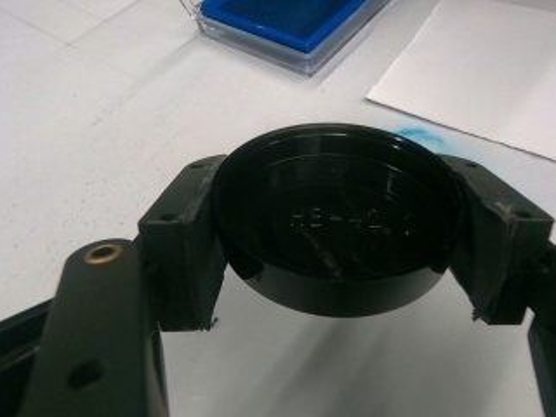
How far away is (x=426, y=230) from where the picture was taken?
0.09 m

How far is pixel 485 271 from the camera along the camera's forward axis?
0.257 ft

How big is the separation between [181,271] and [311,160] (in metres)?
0.05

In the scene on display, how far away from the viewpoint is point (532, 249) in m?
0.07

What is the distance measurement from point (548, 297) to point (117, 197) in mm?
168

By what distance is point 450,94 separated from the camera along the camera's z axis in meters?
0.18

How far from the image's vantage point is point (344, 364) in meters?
0.12

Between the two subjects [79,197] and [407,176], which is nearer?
[407,176]

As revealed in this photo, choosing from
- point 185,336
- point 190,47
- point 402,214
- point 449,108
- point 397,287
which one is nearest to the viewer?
point 397,287

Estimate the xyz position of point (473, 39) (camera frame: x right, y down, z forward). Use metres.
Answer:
(0.108, -0.094, 0.198)

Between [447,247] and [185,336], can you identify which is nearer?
[447,247]

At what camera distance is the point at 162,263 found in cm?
7.8

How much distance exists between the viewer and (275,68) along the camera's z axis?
0.694ft

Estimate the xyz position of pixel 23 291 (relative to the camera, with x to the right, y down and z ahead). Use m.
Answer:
(-0.101, 0.033, 0.159)

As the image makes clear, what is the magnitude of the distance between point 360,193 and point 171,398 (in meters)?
0.09

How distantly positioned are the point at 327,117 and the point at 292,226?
3.99 inches

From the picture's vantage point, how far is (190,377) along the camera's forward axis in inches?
5.08
